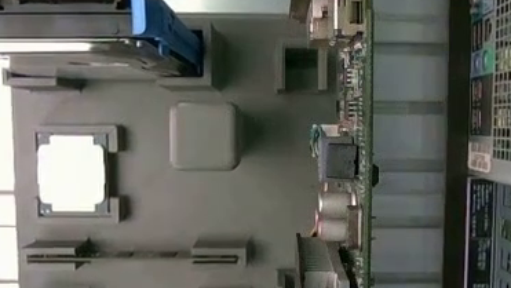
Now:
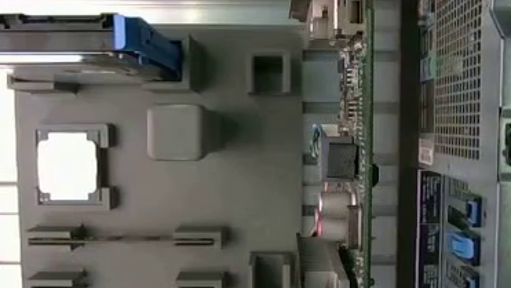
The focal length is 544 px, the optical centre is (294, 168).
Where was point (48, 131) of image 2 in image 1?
[50, 134]
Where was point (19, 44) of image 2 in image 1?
[16, 30]
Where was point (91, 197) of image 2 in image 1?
[98, 208]
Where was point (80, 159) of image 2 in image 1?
[86, 165]
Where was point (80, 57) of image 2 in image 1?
[89, 45]
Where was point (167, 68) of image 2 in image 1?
[187, 61]
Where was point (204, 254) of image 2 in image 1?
[226, 272]
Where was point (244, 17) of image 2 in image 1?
[271, 5]
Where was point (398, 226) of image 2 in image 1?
[445, 241]
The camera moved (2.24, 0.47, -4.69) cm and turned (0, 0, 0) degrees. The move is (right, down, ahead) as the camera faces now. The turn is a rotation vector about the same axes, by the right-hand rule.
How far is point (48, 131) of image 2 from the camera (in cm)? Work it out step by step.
Same point in image 1: (50, 134)
Lens distortion: small
Corrected for the turn = (50, 134) rotated by (0, 0, 0) degrees = (50, 134)
Parallax in y = 134 - 131 = 3 px, too small to triangulate
Estimated depth ~ 39.8 cm
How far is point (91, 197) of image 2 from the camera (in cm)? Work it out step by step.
Same point in image 1: (98, 208)
Lens distortion: small
Corrected for the turn = (98, 208) rotated by (0, 0, 0) degrees = (98, 208)
Parallax in y = 208 - 197 = 11 px
Pixels from centre = 208 - 168 = 40 px
Depth = (focal length * move down - pixels from centre * move ahead) / parallax = (544 * 0.47 - 40 * (-4.69)) / 11 = (255.68 - (-187.6)) / 11 = 443.28 / 11 = 40.3 cm
